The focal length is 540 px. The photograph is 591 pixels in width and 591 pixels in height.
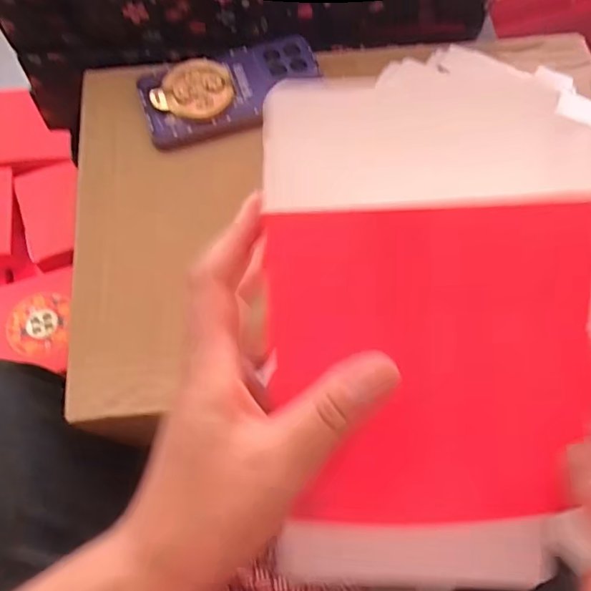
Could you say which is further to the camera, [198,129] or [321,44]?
[321,44]

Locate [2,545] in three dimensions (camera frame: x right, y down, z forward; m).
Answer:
(-0.181, 0.155, 0.333)

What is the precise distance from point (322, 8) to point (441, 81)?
12.4 cm

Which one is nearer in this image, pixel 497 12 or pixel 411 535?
pixel 411 535

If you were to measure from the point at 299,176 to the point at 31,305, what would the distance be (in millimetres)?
398

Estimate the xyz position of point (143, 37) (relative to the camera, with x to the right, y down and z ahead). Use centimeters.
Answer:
(-13.5, -22.8, 47.7)

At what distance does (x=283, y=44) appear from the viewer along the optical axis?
469 millimetres

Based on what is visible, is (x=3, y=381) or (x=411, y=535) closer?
(x=411, y=535)

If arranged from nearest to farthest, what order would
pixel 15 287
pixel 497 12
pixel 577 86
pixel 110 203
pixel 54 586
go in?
pixel 54 586
pixel 110 203
pixel 577 86
pixel 15 287
pixel 497 12

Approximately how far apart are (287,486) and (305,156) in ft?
0.989

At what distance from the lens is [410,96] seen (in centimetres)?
45.1

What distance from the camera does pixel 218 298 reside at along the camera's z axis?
0.685 feet

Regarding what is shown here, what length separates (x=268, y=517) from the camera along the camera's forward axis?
0.595ft

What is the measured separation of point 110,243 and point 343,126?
0.678 ft

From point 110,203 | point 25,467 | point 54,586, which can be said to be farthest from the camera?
point 110,203

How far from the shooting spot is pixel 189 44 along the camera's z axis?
1.573 ft

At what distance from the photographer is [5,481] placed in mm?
337

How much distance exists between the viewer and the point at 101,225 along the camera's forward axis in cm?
41.5

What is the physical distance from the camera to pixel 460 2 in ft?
1.610

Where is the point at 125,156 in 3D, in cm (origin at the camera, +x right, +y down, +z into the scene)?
(-13.8, -11.3, 43.8)

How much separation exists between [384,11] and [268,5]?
10.6cm

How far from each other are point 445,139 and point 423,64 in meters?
0.086

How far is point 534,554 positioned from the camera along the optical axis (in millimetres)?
258
